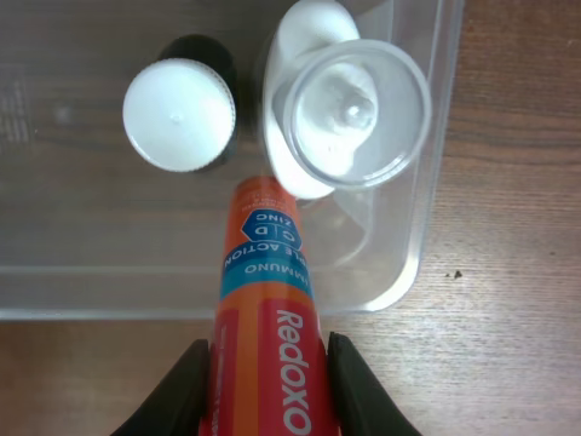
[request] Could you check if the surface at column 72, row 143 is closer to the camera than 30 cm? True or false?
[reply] True.
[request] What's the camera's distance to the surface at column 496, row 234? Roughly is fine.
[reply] About 26 cm.
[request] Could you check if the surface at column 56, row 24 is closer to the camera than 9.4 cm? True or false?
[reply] False.
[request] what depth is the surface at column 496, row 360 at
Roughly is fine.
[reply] About 29 cm.
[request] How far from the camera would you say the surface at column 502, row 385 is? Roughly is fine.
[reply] About 30 cm.
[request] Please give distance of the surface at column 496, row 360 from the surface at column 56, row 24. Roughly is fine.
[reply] About 35 cm.
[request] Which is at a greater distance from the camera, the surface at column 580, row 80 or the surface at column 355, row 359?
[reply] The surface at column 580, row 80.
